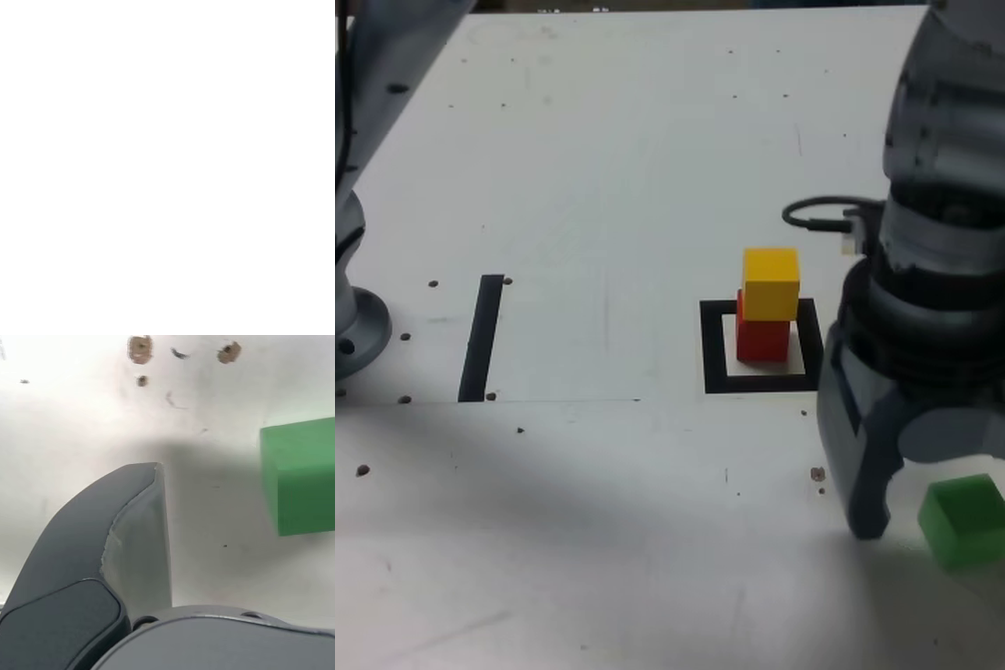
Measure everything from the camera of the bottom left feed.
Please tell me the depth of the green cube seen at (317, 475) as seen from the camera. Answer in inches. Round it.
6 in from the camera.
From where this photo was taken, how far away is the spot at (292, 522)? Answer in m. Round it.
Approximately 0.17 m.
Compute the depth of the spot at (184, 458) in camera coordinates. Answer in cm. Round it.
Somewhere near 19 cm.
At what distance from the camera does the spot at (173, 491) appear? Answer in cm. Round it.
21 cm from the camera.
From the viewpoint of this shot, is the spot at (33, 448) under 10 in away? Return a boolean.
true
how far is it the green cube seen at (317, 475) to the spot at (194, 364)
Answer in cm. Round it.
roughly 7 cm
